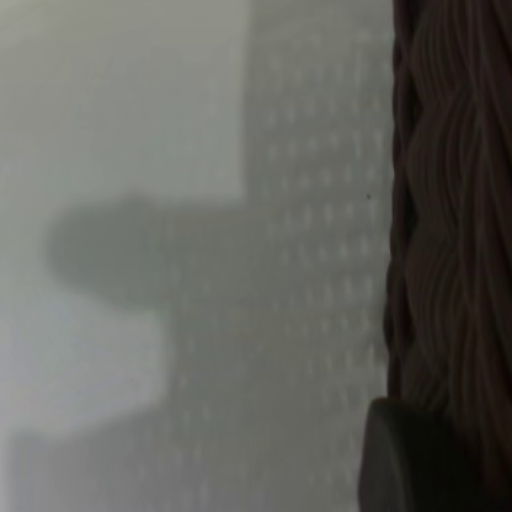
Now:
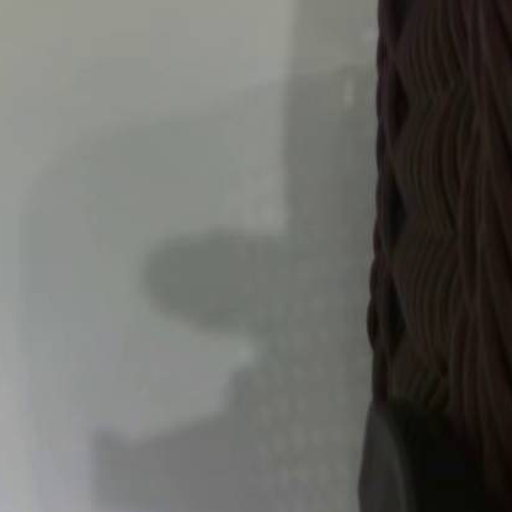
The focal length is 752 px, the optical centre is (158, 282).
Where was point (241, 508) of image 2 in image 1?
[238, 454]
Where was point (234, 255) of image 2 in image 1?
[303, 183]
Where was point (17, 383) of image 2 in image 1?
[25, 258]
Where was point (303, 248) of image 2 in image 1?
[380, 195]
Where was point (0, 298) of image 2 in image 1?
[30, 160]
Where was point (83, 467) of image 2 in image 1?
[75, 367]
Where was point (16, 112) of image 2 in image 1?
out of view
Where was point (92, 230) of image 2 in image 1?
[154, 114]
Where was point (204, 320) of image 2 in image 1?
[252, 245]
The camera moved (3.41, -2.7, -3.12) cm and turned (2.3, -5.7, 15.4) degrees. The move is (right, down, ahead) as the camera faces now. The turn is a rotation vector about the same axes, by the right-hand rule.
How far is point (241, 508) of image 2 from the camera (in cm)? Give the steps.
Match in image 1: (238, 454)
Lens distortion: small
Corrected for the turn = (238, 454) rotated by (-2.3, 5.7, -15.4) degrees = (363, 451)
Parallax in x = 363 - 241 = 122 px
Pixels from centre = 363 - 158 = 205 px
Depth = (focal length · move right - pixels from centre · move ahead) / parallax = (752 · 3.41 - 205 · (-3.12)) / 122 = (2564.32 - (-639.6)) / 122 = 3203.92 / 122 = 26.3 cm
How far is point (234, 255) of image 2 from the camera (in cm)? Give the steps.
Match in image 1: (303, 183)
Lens distortion: small
Corrected for the turn = (303, 183) rotated by (-2.3, 5.7, -15.4) degrees = (352, 166)
Parallax in x = 352 - 234 = 118 px
Pixels from centre = 352 - 158 = 194 px
Depth = (focal length · move right - pixels from centre · move ahead) / parallax = (752 · 3.41 - 194 · (-3.12)) / 118 = (2564.32 - (-605.28)) / 118 = 3169.6 / 118 = 26.9 cm
